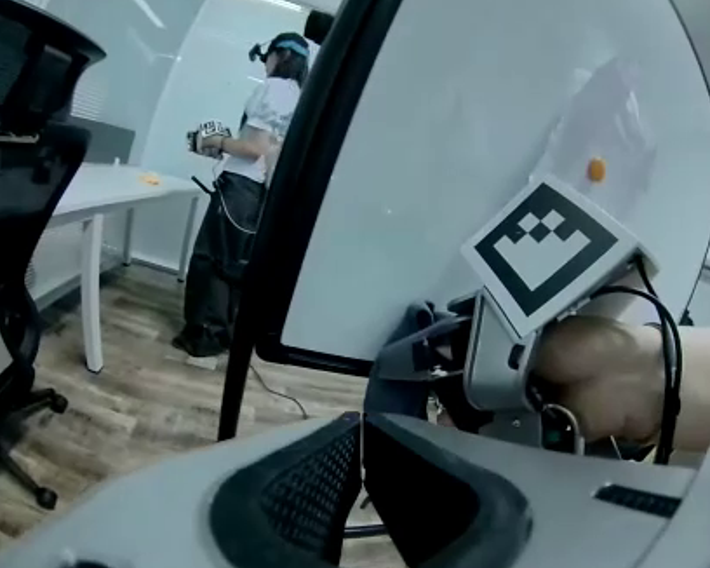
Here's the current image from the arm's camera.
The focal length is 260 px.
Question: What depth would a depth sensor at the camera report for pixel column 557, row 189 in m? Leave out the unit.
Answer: 0.106

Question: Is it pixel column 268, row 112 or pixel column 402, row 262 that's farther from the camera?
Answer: pixel column 268, row 112

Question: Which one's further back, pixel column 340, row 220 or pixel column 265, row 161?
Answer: pixel column 265, row 161

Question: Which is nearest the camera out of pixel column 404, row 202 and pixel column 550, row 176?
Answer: pixel column 550, row 176

